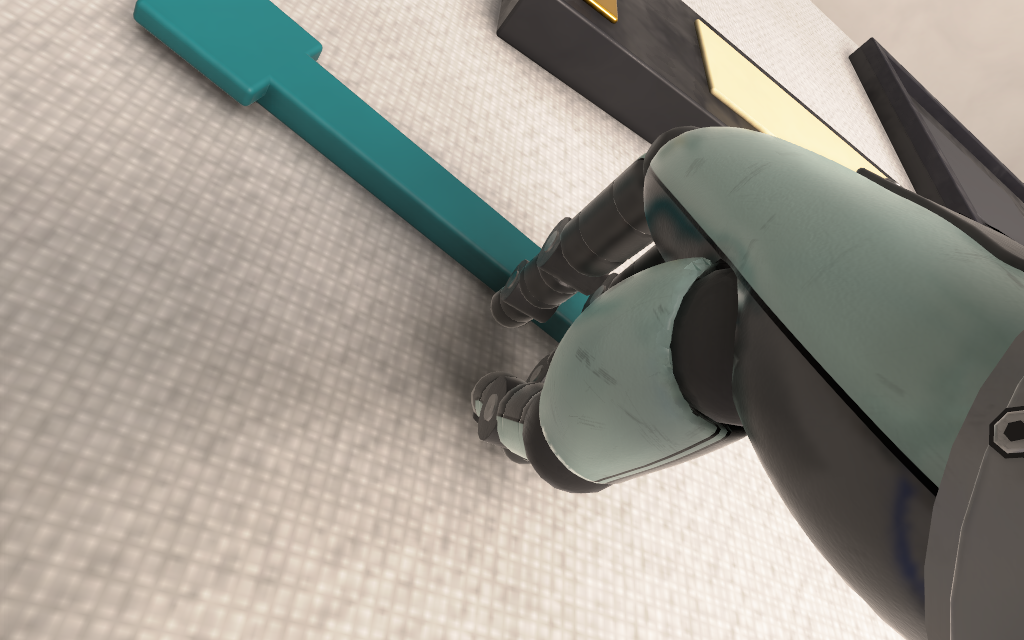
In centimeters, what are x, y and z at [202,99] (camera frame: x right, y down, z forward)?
(-9.4, -6.7, 20.0)

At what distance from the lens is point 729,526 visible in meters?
0.243

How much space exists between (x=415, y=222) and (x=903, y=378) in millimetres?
180

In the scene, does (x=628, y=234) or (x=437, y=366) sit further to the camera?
(x=437, y=366)

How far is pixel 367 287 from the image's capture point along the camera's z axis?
200 millimetres

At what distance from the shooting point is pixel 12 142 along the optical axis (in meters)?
0.159

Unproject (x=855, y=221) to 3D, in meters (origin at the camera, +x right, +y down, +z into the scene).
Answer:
(0.040, -0.012, 0.077)

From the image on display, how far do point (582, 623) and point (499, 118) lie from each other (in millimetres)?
207

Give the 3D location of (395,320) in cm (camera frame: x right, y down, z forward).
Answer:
(-3.5, 0.0, 20.0)

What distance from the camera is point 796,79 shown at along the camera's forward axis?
65.8 cm

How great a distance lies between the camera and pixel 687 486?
240mm

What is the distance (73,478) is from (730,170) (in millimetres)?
136

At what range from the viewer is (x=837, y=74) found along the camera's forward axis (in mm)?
793

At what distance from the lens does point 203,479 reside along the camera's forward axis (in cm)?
14.5

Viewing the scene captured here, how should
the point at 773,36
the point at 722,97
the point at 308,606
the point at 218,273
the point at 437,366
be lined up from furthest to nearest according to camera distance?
the point at 773,36 > the point at 722,97 > the point at 437,366 > the point at 218,273 > the point at 308,606

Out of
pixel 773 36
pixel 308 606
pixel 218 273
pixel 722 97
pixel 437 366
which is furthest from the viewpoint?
pixel 773 36

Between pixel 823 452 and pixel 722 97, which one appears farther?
pixel 722 97

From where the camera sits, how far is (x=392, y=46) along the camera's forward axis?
0.273m

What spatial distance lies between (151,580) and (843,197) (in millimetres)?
139

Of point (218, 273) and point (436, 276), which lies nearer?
point (218, 273)

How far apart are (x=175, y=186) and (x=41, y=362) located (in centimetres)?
6.1

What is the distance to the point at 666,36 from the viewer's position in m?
0.379

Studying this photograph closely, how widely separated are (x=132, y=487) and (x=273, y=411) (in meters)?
0.035
